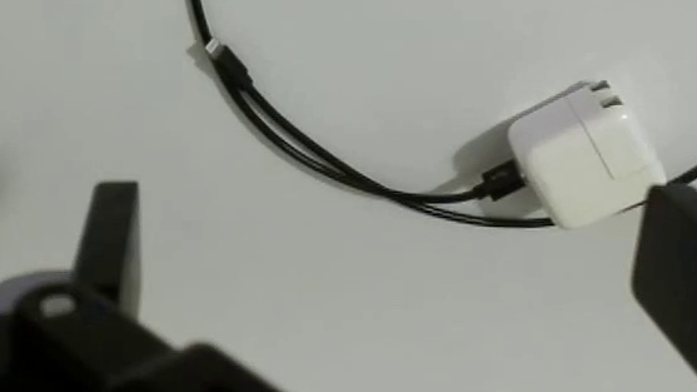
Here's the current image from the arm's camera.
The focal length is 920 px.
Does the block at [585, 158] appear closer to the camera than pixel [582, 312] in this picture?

Yep

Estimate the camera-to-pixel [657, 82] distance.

39 cm

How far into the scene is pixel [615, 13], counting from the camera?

37 cm

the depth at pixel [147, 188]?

40 cm

